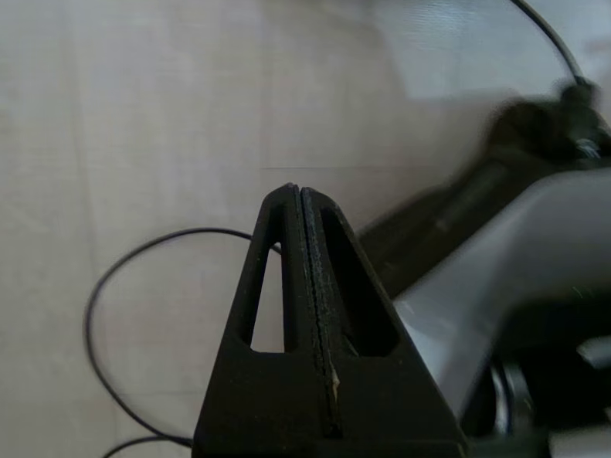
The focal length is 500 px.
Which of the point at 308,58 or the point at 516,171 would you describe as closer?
the point at 516,171

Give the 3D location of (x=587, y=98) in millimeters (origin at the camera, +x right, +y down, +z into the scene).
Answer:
(202, -95, 380)

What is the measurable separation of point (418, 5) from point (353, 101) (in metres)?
0.12

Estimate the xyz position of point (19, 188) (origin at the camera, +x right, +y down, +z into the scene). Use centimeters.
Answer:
(-33.1, -4.8, 54.8)

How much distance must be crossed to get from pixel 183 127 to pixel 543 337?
40.4cm

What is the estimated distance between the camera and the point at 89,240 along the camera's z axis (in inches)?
23.10

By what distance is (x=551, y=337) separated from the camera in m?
0.42

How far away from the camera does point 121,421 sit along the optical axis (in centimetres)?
70.5

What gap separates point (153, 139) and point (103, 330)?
0.884ft

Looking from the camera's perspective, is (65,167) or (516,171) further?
(65,167)

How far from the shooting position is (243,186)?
588 mm

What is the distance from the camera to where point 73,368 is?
65.7 centimetres

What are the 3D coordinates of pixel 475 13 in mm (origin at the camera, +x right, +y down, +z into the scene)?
(180, -231, 549)

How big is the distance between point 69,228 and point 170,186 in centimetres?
13.4

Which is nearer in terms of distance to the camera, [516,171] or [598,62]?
[516,171]

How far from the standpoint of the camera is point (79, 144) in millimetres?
538

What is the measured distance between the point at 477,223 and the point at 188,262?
366mm

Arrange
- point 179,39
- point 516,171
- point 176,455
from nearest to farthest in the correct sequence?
point 516,171 < point 179,39 < point 176,455

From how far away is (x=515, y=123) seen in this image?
53.9 centimetres

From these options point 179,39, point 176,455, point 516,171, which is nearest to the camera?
point 516,171

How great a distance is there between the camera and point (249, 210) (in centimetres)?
60.2

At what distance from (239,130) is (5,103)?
0.843 feet

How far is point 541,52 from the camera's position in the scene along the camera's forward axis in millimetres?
578
